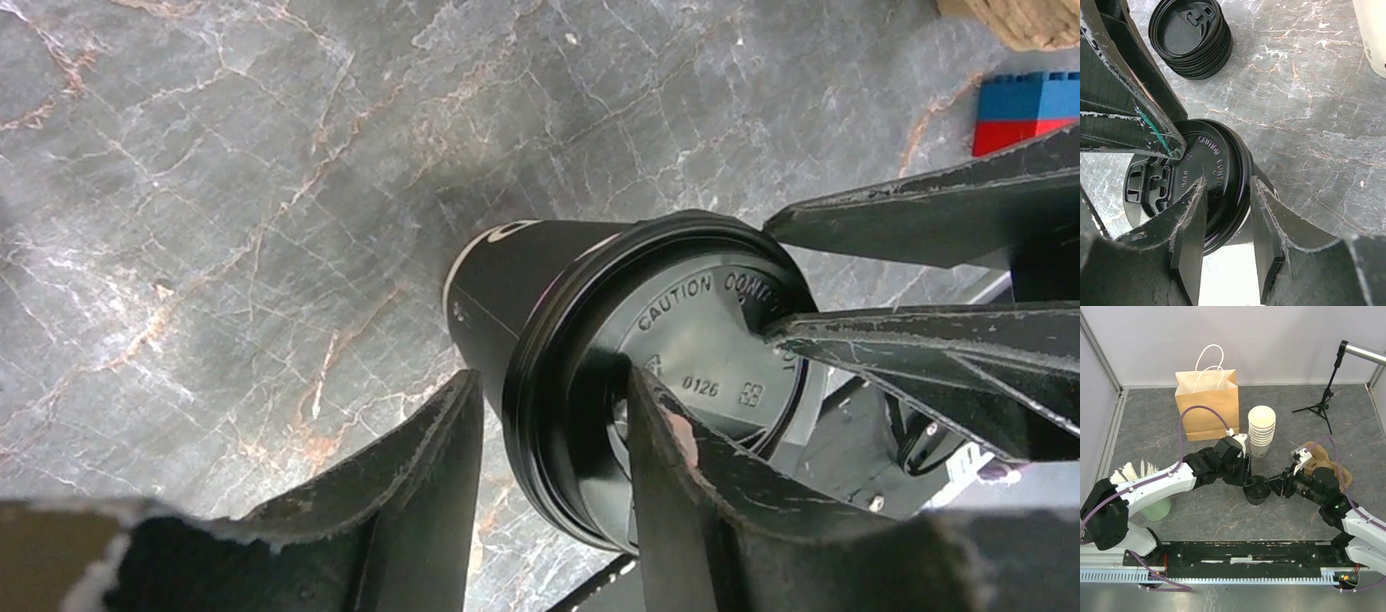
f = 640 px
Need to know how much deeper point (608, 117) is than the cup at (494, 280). About 6.7 centimetres further away.
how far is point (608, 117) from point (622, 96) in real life Estimated: 1.0 centimetres.
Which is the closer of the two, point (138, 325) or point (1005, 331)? Closer: point (1005, 331)
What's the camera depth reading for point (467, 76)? The camera is 23.1 centimetres from point (467, 76).
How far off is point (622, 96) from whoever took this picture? About 25.5 centimetres from the camera.
